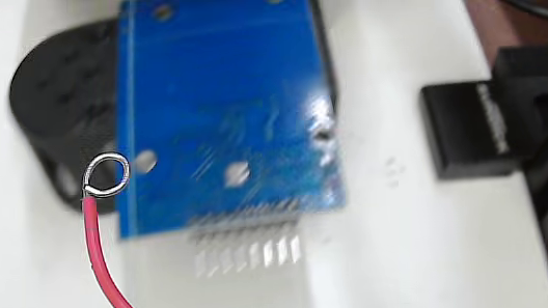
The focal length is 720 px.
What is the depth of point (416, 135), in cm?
37.4
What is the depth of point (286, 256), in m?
0.343
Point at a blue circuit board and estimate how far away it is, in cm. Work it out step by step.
Pixel: (224, 94)
Edge pixels: (118, 119), (331, 93)
Size in pixels = √((331 - 118)² + (119 - 93)²) = 215 px
True size ≈ 8.8 cm
Depth = focal length · true size / size in pixels = 720 · 8.8 / 215 = 29.5 cm
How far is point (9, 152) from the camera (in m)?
0.370
